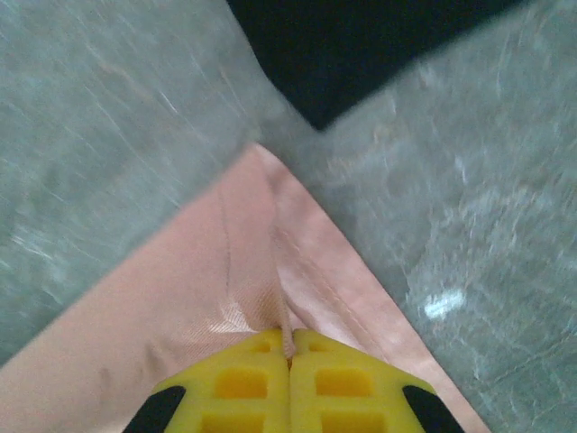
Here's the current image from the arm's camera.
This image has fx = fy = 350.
point (228, 276) observed depth (inches): 6
point (302, 386)-point (464, 39) closer to camera: point (302, 386)
depth at point (209, 244) (inches): 6
